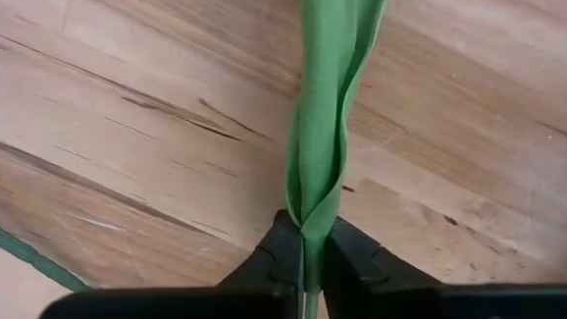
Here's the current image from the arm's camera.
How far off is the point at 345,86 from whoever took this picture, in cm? 8.9 cm
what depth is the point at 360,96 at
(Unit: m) 0.093 m
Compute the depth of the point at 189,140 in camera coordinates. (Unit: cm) 10.1 cm
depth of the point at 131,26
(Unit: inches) 3.6 in
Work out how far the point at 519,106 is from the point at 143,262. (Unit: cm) 13.5 cm
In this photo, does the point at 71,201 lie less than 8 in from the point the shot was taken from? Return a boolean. true
